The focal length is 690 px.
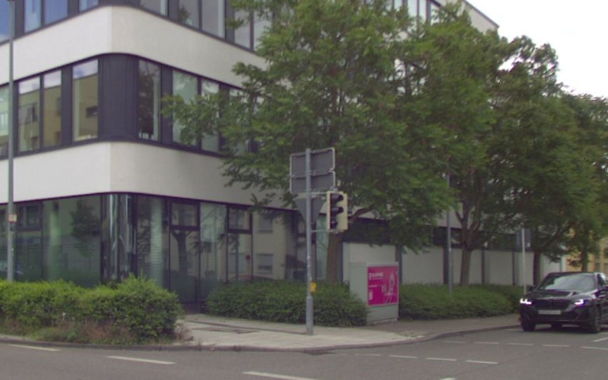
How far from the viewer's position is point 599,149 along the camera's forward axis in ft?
120

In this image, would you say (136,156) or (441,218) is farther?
(441,218)

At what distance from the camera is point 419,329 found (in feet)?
58.6

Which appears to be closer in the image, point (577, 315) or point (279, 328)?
point (279, 328)

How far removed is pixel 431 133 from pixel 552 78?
48.5 ft

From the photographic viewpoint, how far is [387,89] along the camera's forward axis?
20.7 metres

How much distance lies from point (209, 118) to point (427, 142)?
19.0ft

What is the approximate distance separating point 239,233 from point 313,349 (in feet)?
30.1

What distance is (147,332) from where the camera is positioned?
13479mm

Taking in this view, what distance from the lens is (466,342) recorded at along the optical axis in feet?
52.7

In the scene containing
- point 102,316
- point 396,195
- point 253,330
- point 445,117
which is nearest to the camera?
point 102,316

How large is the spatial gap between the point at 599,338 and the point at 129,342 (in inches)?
428

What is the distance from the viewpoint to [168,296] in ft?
46.2

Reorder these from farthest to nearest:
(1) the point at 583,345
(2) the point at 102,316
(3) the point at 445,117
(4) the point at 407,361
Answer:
(3) the point at 445,117 → (1) the point at 583,345 → (2) the point at 102,316 → (4) the point at 407,361

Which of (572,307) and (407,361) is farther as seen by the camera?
(572,307)

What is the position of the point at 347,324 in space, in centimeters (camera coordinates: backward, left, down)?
(-1827, -110, 341)

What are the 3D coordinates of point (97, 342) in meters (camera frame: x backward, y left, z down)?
(-13.27, 4.10, 2.95)

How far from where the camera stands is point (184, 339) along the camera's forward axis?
45.6 feet

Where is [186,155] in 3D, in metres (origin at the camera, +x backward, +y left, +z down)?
(-20.47, 3.49, -1.01)

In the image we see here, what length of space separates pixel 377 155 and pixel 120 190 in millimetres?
6833

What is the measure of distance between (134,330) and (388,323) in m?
8.78

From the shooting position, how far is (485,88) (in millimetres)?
20666

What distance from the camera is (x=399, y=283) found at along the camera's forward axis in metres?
20.7
